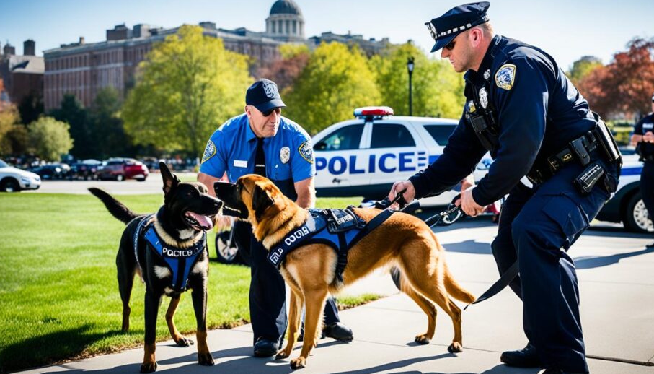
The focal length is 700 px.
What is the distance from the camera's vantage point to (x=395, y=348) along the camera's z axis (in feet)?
16.3

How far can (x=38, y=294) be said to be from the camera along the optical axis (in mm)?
7027

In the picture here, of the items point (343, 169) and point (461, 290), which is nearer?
point (461, 290)

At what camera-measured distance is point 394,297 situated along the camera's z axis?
6.75 metres

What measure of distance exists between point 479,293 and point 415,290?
212 cm

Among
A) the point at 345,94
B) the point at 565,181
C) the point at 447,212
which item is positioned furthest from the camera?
the point at 345,94

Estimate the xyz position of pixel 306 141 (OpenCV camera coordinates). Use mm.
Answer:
(-151, -337, 5207)

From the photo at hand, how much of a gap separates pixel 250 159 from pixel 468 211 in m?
1.91

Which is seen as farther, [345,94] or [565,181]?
[345,94]

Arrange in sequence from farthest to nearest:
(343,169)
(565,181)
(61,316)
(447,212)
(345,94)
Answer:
(345,94), (343,169), (61,316), (447,212), (565,181)

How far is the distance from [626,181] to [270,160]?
862cm

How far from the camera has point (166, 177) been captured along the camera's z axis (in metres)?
4.69

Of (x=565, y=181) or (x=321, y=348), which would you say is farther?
(x=321, y=348)

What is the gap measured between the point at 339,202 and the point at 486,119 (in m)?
12.8

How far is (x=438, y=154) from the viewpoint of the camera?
13.0 m

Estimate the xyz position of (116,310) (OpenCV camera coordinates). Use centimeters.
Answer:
(-188, 110, 627)

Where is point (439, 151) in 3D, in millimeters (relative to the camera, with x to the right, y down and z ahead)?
(2133, -677, 13165)

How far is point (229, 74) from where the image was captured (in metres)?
60.4

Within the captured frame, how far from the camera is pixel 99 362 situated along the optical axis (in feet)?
15.4

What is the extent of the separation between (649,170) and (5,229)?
39.9 feet

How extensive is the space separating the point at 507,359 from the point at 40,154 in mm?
83422

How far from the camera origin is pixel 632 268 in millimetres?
8031

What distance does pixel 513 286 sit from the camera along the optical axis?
454 cm
